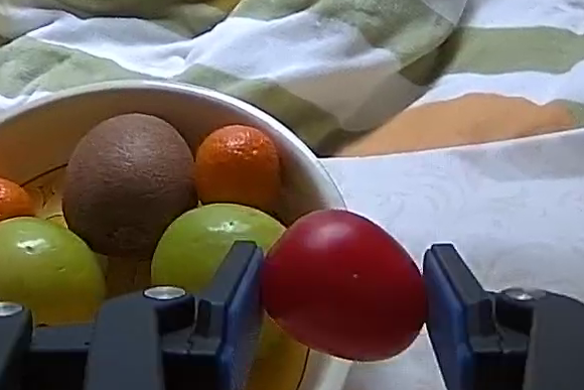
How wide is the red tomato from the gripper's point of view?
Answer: 30 millimetres.
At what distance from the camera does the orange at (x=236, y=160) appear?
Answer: 261 millimetres.
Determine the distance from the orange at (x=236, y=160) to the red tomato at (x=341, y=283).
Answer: 141 millimetres.
